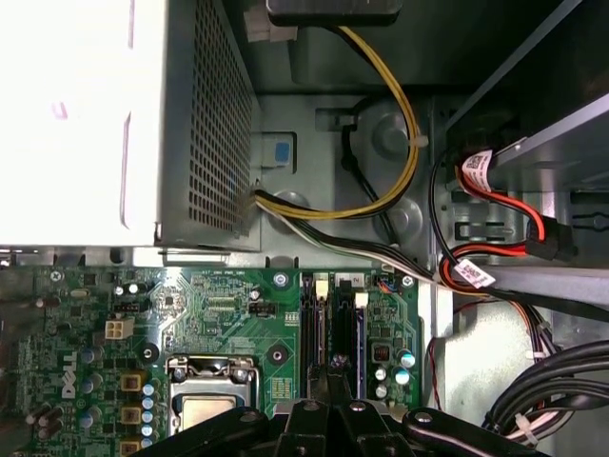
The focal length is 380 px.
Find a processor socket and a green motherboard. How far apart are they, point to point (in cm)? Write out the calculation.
Processor socket: at (210, 385), depth ≈ 21.1 cm
Green motherboard: at (143, 352), depth ≈ 21.8 cm
Difference in the image plane ≈ 4.4 cm
Depth difference = 21.8 - 21.1 = 0.7 cm
Distance = √(difference in the image plane² + depth difference²) = √(4.4² + 0.7²) = 4.5 cm
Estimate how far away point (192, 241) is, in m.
0.103
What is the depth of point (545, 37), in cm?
12.8
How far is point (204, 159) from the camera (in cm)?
11.3
